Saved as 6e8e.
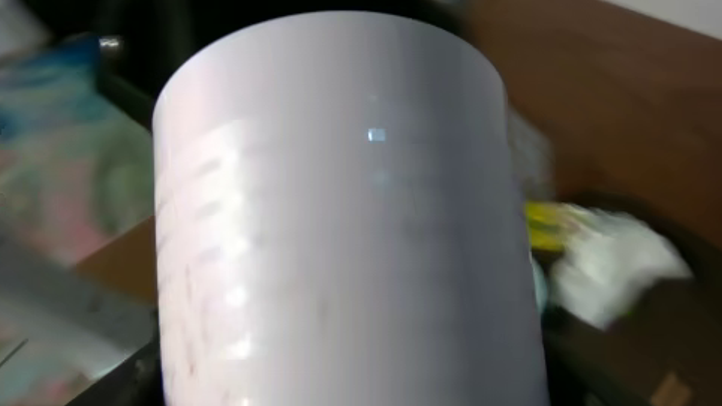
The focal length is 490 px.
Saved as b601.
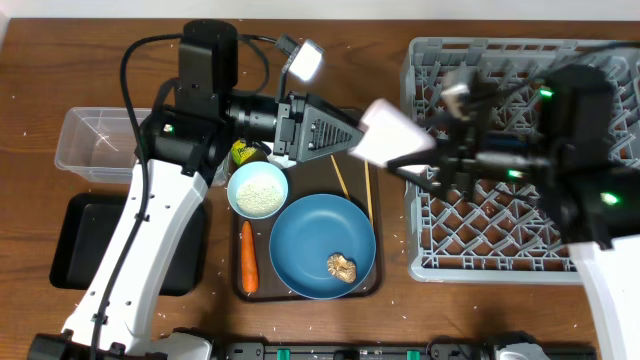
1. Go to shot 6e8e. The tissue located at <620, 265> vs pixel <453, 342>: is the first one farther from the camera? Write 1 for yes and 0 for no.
1
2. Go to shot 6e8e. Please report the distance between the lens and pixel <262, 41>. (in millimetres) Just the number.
74
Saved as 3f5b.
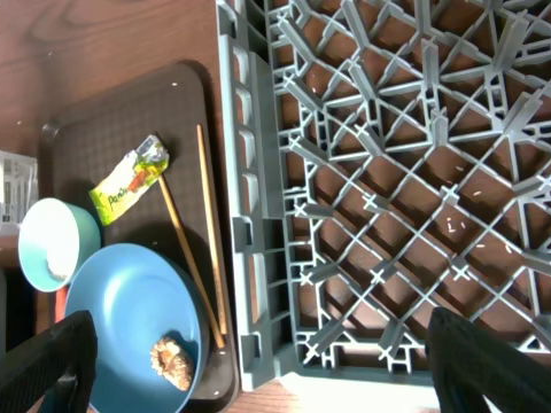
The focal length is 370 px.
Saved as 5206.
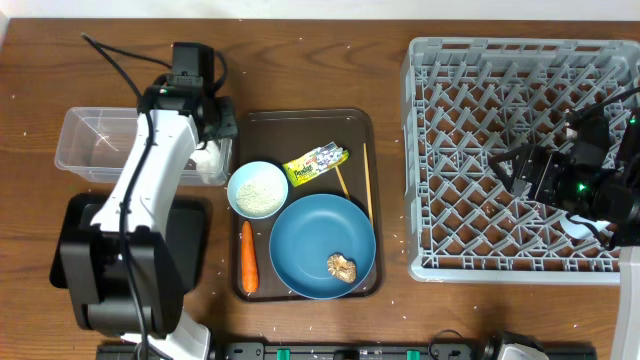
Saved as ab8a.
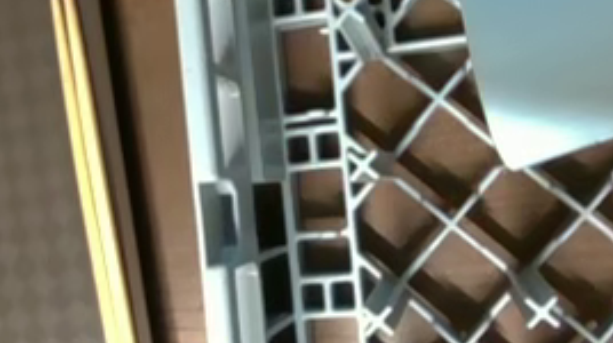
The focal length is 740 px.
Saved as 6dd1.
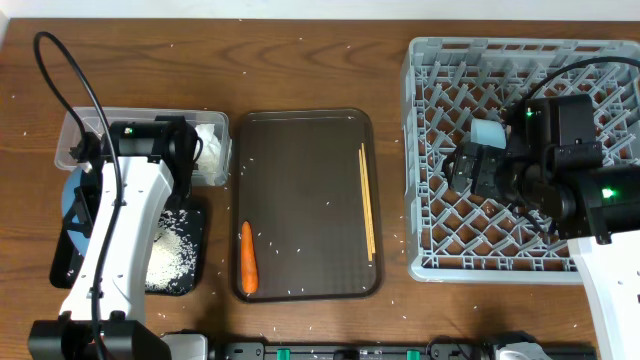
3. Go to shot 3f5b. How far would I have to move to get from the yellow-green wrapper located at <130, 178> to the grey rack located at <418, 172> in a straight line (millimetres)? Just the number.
342
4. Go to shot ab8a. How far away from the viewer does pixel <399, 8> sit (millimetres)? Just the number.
322
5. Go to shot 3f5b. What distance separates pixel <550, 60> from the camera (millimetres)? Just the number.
300
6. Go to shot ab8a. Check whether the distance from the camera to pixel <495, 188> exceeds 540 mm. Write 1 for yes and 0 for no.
0
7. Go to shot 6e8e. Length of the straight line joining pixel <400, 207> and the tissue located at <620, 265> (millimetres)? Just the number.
444
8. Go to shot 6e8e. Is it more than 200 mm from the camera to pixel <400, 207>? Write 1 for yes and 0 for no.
0
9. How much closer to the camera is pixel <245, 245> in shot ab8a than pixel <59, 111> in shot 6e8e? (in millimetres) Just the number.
581
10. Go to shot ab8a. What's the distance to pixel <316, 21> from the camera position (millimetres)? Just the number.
338
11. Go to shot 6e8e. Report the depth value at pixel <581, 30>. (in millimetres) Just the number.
740
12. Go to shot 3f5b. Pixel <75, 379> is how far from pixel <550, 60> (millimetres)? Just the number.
376
